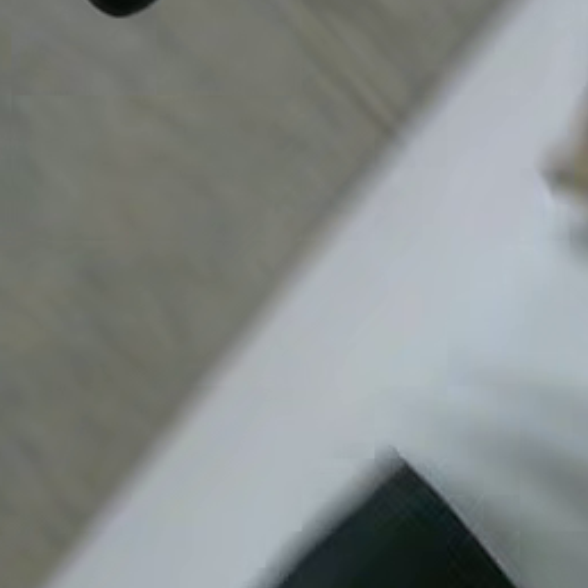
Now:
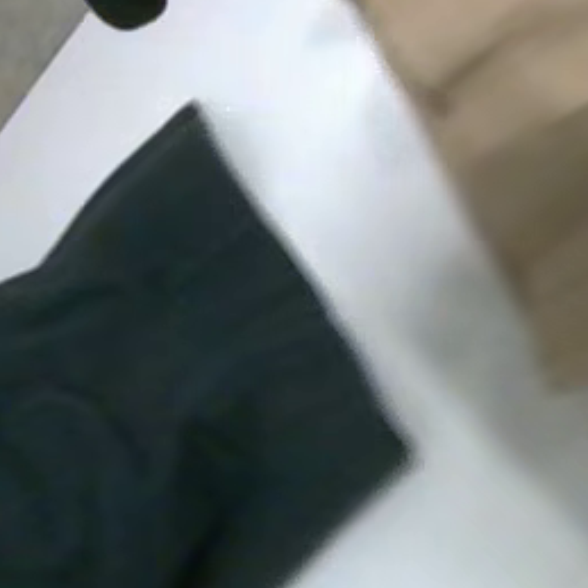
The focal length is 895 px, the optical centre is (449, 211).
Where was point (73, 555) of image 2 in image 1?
out of view
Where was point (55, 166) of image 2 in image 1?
[196, 531]
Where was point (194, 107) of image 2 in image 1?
[398, 454]
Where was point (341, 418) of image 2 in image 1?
out of view
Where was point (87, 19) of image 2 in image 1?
[226, 356]
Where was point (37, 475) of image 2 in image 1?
out of view
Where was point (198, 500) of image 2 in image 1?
out of view
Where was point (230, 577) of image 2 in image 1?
out of view
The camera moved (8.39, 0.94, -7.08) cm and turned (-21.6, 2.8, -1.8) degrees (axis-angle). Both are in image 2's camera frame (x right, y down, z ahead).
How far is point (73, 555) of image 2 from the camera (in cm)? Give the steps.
Match in image 1: out of view, so can't triangulate
Depth ≈ 28.8 cm
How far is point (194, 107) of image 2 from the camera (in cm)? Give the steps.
Match in image 1: (398, 454)
Lens distortion: small
With the camera's turn undone = (398, 454) rotated by (21.6, -2.8, 1.8) degrees = (353, 108)
Parallax in x = 353 - 194 = 159 px
Pixels from centre = 353 - 449 = -96 px
Depth = (focal length · move right - pixels from centre · move ahead) / parallax = (895 · 8.39 - (-96) · (-7.08)) / 159 = (7509.05 - 679.68) / 159 = 6829.37 / 159 = 43.0 cm
